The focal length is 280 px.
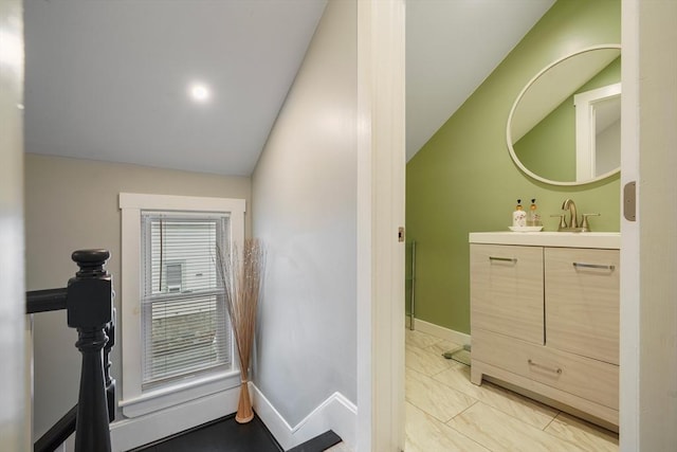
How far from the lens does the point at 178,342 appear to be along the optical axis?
2.13 metres

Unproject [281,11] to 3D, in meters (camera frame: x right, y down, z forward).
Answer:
(-0.27, -1.04, 1.37)

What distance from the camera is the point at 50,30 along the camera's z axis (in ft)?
4.01

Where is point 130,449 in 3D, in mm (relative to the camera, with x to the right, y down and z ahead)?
(-1345, 1444, 1835)

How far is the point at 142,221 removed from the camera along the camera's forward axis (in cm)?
200

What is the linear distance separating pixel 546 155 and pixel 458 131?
0.65 meters

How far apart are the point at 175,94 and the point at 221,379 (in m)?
2.02

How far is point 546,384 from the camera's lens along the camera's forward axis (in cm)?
142

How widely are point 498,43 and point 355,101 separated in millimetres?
1461

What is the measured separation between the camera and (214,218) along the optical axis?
228 cm

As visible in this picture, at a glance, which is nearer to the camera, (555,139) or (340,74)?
(340,74)

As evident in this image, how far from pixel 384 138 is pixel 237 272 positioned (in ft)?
5.22

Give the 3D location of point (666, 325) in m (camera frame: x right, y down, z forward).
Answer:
(0.59, 0.18, 0.51)

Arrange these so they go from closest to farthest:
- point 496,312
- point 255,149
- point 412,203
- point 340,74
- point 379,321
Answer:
point 379,321
point 340,74
point 496,312
point 255,149
point 412,203

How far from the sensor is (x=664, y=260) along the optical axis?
52 centimetres

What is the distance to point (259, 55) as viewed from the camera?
152 cm

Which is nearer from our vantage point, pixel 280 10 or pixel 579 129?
pixel 280 10

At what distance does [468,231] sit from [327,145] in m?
1.42

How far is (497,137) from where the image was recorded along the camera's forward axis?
2.04 meters

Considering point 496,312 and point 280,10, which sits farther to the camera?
point 496,312

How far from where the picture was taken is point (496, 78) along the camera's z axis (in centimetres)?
206

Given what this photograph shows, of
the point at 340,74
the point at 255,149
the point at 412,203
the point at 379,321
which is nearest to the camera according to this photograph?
the point at 379,321

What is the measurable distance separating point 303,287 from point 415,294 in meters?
1.40
